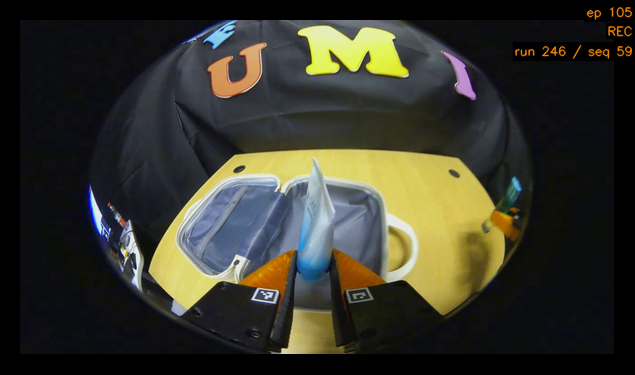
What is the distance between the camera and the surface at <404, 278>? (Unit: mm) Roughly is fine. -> Approximately 184 mm.
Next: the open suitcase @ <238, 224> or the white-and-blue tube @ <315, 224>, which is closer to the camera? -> The white-and-blue tube, I think.
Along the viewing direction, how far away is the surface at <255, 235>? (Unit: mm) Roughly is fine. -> It's about 207 mm away.
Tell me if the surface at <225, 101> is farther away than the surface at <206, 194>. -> yes
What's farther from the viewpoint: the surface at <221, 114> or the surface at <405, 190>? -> I think the surface at <221, 114>.
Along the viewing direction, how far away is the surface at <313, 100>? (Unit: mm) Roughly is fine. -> The depth is 404 mm.
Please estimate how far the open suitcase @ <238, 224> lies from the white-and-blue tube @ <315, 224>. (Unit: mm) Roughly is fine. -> About 232 mm, straight-line.
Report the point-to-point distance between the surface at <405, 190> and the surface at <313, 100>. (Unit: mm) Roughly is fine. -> Close to 423 mm.
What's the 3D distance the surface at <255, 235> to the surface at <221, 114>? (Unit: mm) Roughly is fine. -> I get 588 mm.
